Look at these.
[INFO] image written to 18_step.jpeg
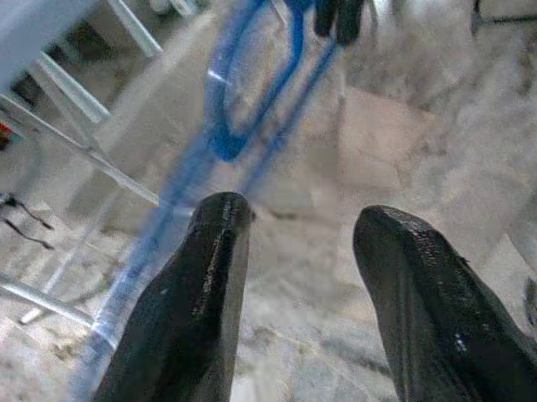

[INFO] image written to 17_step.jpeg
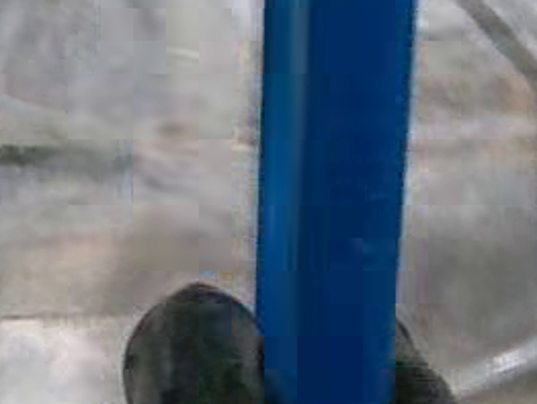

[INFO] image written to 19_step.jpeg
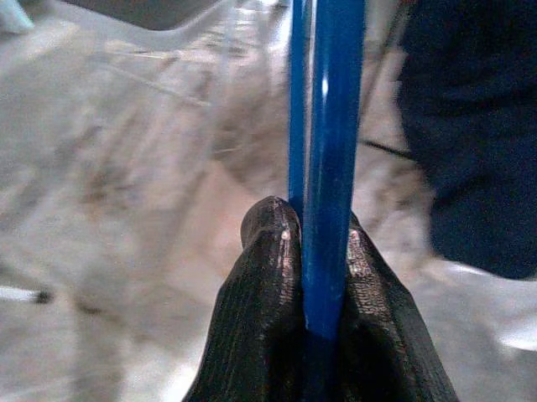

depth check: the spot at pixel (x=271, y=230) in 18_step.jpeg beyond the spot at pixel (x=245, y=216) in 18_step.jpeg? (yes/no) yes
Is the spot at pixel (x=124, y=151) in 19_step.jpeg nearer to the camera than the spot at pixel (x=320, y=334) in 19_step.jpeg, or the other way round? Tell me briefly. The spot at pixel (x=320, y=334) in 19_step.jpeg, it seems.
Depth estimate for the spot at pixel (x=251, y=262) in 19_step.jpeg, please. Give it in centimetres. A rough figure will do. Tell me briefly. Around 7 cm.
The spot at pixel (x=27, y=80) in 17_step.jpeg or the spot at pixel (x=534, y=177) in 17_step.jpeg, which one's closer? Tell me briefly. The spot at pixel (x=27, y=80) in 17_step.jpeg.
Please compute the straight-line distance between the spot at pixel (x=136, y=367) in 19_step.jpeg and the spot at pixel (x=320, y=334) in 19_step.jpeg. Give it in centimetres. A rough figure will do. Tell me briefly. About 82 cm apart.
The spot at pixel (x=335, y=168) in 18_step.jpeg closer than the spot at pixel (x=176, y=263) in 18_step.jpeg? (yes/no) no
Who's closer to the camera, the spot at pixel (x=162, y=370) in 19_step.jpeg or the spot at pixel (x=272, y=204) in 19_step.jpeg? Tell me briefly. The spot at pixel (x=272, y=204) in 19_step.jpeg is the nearer one.
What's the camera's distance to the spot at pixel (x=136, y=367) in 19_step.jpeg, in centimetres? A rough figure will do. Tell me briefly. About 74 cm.
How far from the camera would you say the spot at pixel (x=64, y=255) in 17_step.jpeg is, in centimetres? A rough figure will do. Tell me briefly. It's roughly 75 cm from the lens.
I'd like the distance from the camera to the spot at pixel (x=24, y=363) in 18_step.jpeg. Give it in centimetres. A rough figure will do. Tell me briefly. Estimated at 104 cm.
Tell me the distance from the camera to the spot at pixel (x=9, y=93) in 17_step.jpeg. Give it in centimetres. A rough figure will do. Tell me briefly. It's about 74 cm away.
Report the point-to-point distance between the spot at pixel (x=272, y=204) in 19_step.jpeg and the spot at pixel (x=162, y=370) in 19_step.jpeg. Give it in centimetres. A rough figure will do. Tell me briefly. Close to 79 cm.
